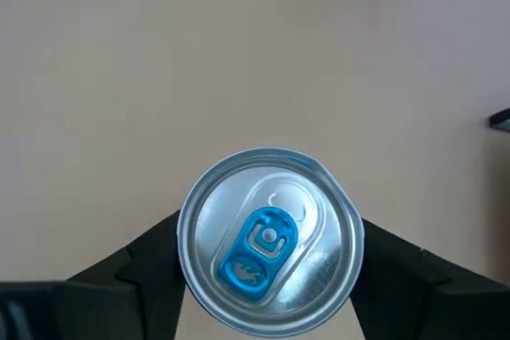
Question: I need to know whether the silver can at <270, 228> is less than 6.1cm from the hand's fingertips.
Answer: Yes

